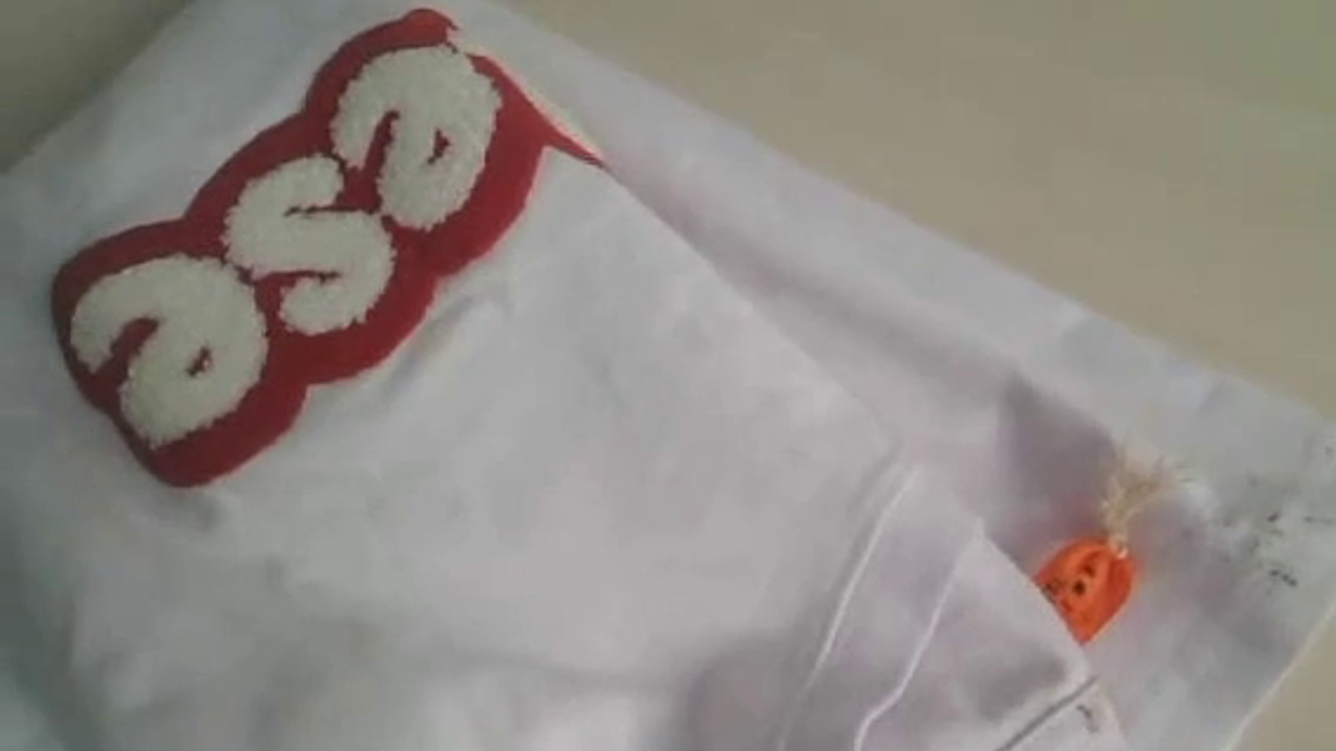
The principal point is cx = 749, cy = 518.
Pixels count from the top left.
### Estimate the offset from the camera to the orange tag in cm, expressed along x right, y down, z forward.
(7.3, 1.2, 24.9)

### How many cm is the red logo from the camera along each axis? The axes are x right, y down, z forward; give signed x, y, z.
(-10.1, -5.9, 26.6)

